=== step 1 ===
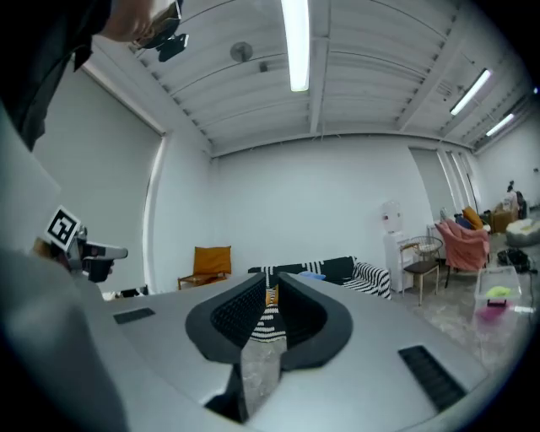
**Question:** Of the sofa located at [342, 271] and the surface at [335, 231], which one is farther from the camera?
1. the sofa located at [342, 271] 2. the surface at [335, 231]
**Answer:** 2.

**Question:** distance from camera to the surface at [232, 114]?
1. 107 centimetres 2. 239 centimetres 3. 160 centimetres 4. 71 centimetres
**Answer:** 3.

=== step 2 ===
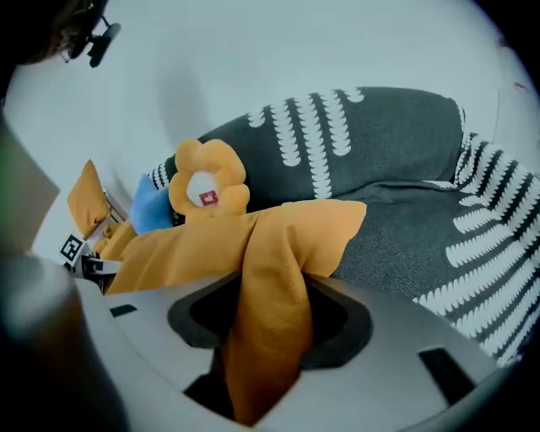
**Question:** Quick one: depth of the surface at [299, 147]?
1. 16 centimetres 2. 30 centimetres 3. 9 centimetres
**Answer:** 2.

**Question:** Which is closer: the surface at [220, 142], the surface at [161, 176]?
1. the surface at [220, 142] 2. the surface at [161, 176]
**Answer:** 1.

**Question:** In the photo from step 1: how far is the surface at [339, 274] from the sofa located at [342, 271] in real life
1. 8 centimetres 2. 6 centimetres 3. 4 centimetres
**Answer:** 2.

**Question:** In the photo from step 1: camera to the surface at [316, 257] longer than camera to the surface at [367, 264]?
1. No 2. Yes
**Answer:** 2.

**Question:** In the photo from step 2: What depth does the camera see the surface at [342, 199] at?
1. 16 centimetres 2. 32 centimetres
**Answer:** 2.

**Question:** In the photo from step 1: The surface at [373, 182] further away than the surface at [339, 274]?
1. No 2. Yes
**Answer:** 2.

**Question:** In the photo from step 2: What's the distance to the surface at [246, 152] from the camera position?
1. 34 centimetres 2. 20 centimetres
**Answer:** 1.

